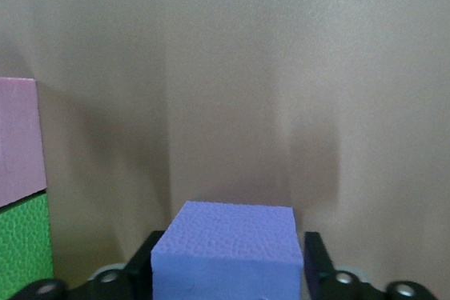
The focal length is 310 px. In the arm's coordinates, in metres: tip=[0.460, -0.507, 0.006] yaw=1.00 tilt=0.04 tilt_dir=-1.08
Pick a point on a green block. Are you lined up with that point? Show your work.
Green block: at (23, 242)
Where the gripper would land: (235, 255)
Gap right in the picture ≈ -0.110 m
Gap up in the picture ≈ 0.010 m
Picture right, in the arm's axes = (cos(yaw), sin(yaw)) = (cos(1.00), sin(1.00)) = (0.540, 0.841)
Picture up, in the arm's axes = (-sin(yaw), cos(yaw)) = (-0.841, 0.540)
Move = gap right * picture right + gap up * picture up = -0.110 * (0.540, 0.841) + 0.010 * (-0.841, 0.540) = (-0.068, -0.087) m
Target = tip + move = (0.460, -0.507) + (-0.068, -0.087) = (0.392, -0.594) m
Length of the move = sqrt((-0.068)^2 + (-0.087)^2) = 0.110 m
Lined up (within 0.02 m)? 0.110 >= 0.02, so no
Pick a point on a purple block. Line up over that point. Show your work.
Purple block: at (226, 261)
Where the gripper would land: (235, 255)
Gap right in the picture ≈ 0.001 m
Gap up in the picture ≈ 0.021 m
Picture right, in the arm's axes = (cos(yaw), sin(yaw)) = (cos(1.00), sin(1.00)) = (0.540, 0.841)
Picture up, in the arm's axes = (-sin(yaw), cos(yaw)) = (-0.841, 0.540)
Move = gap right * picture right + gap up * picture up = 0.001 * (0.540, 0.841) + 0.021 * (-0.841, 0.540) = (-0.017, 0.012) m
Target = tip + move = (0.460, -0.507) + (-0.017, 0.012) = (0.443, -0.495) m
Length of the move = sqrt((-0.017)^2 + 0.012^2) = 0.021 m
Already lined up (within 0.02 m)? 0.021 >= 0.02, so no
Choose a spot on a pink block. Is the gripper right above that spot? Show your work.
Pink block: at (20, 159)
Where the gripper would land: (235, 255)
Gap right in the picture ≈ -0.108 m
Gap up in the picture ≈ 0.054 m
Picture right, in the arm's axes = (cos(yaw), sin(yaw)) = (cos(1.00), sin(1.00)) = (0.540, 0.841)
Picture up, in the arm's axes = (-sin(yaw), cos(yaw)) = (-0.841, 0.540)
Move = gap right * picture right + gap up * picture up = -0.108 * (0.540, 0.841) + 0.054 * (-0.841, 0.540) = (-0.104, -0.062) m
Target = tip + move = (0.460, -0.507) + (-0.104, -0.062) = (0.356, -0.569) m
Length of the move = sqrt((-0.104)^2 + (-0.062)^2) = 0.121 m
Lined up (within 0.02 m)? 0.121 >= 0.02, so no
